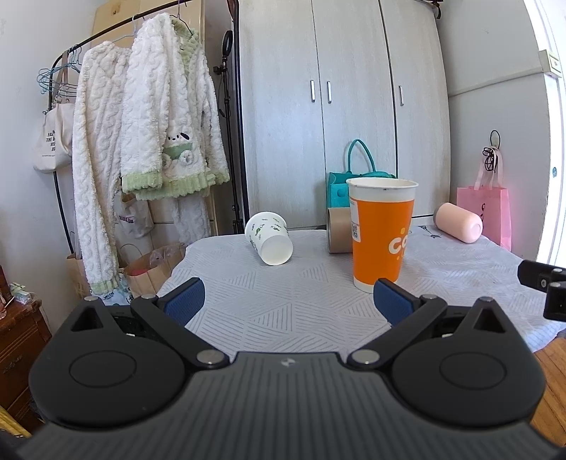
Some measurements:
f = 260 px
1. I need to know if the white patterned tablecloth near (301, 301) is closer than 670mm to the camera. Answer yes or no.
Yes
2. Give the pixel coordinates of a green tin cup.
I can't answer that: there isn't a green tin cup in the photo.
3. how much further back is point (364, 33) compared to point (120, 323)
893mm
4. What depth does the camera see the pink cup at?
429mm
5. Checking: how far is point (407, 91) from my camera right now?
1060mm
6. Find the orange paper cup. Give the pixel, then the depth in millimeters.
(381, 230), 280mm
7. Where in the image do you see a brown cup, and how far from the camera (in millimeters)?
(339, 230), 405mm
